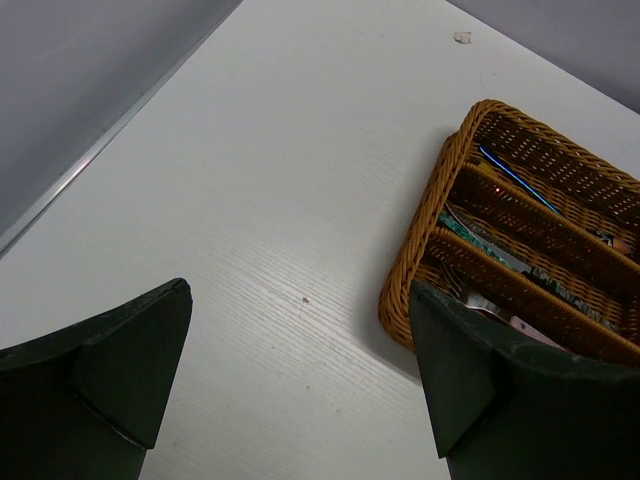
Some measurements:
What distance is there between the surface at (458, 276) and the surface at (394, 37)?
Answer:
roughly 33.1 cm
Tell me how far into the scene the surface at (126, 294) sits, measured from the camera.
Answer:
roughly 35.1 cm
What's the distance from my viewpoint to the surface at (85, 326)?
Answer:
roughly 9.6 cm
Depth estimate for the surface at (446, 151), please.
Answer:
roughly 43.1 cm
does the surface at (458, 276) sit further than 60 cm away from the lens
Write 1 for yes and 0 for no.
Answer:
0
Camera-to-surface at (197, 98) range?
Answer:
roughly 43.1 cm
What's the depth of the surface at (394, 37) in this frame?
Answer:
roughly 51.8 cm
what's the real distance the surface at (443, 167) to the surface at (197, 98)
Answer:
roughly 27.5 cm
